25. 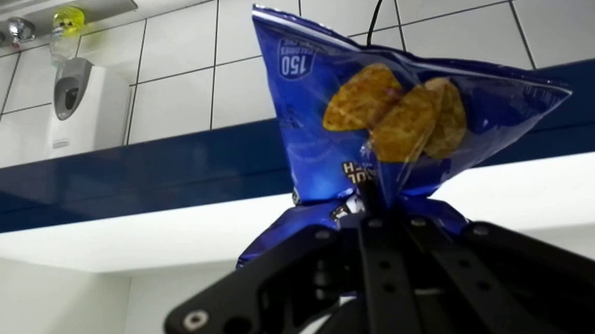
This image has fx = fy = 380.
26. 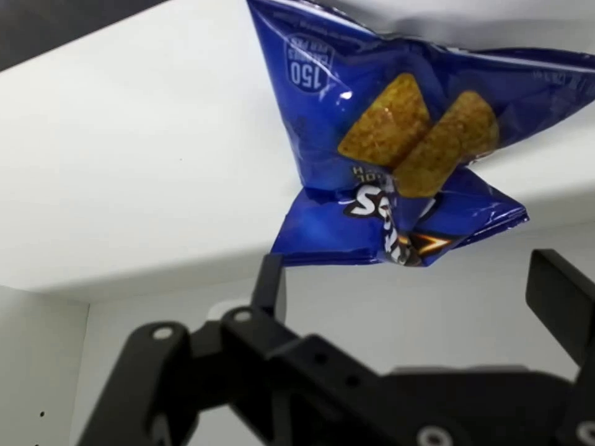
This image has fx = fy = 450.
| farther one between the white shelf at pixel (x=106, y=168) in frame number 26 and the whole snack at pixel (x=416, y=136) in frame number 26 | The white shelf |
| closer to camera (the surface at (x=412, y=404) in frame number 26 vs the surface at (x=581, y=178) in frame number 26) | The surface at (x=412, y=404) in frame number 26 |
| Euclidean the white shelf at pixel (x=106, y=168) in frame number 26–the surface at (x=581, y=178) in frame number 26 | 297 millimeters |
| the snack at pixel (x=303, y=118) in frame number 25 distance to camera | 147 millimeters |
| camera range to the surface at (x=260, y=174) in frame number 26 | 276 millimeters |
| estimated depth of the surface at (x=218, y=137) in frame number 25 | 344 millimeters |
